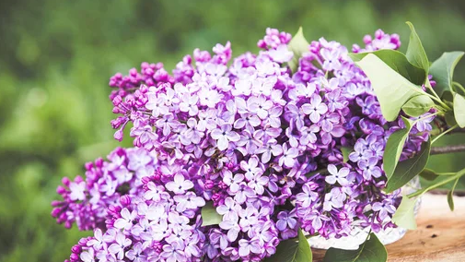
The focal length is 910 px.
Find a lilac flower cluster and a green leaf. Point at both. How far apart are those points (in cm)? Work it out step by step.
Lilac flower cluster: pixel (232, 164), depth: about 54.1 cm
Green leaf: pixel (395, 64), depth: about 55.7 cm
Gap in the image plane: about 11.7 cm
Depth gap = 55.7 - 54.1 = 1.6 cm
Distance = sqrt(gap in the image plane^2 + depth gap^2) = sqrt(11.7^2 + 1.6^2) = 11.8 cm
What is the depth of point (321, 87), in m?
0.573
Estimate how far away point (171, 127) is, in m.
0.544
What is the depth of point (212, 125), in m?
0.539
